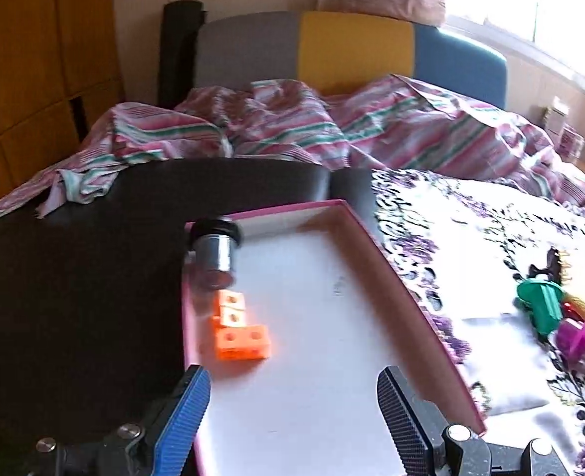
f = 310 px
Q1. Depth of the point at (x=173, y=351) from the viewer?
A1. 0.244 metres

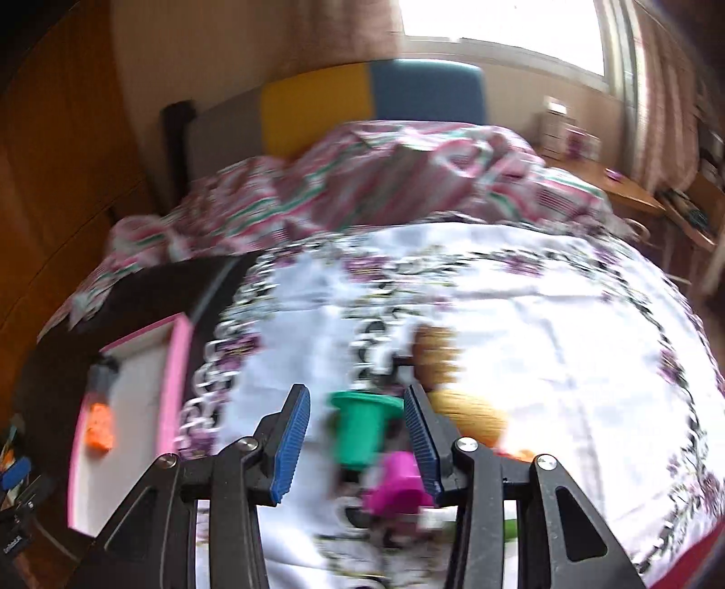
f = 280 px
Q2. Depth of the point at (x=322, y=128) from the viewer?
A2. 0.747 metres

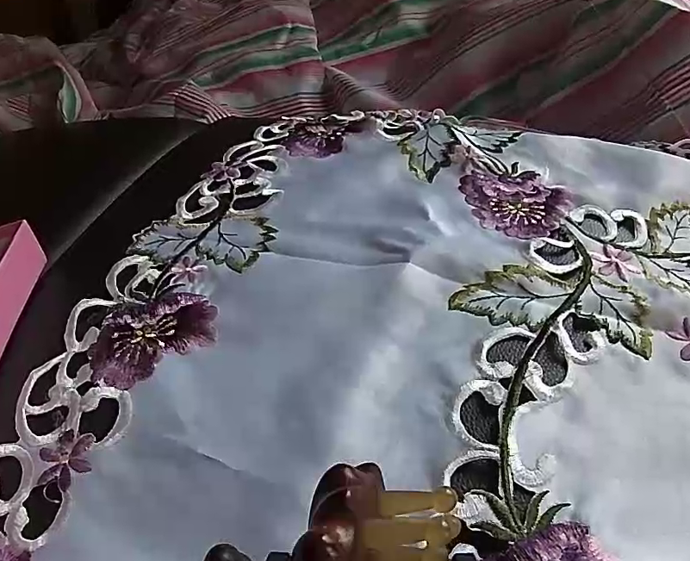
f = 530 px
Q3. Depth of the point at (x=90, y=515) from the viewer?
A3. 0.158 metres

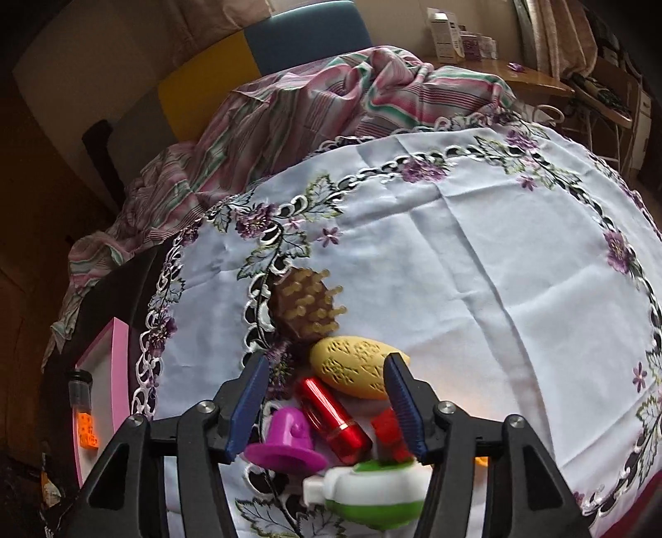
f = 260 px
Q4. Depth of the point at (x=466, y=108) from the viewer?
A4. 0.305 metres

